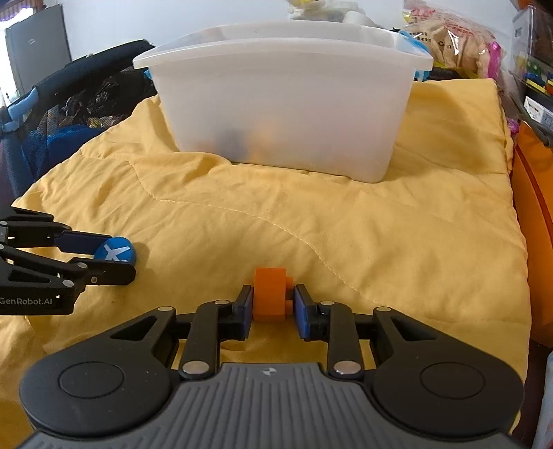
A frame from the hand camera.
estimated depth of the point at 235,253 = 0.18 m
the orange block near 270,295 range from camera = 0.13 m
the point at 144,82 camera distance = 0.84 m
camera range to the point at 349,248 = 0.18 m
real distance the point at 235,253 to the orange block near 270,295 = 0.06 m
depth at the point at 352,59 = 0.14 m
the point at 380,251 z distance from camera = 0.17 m
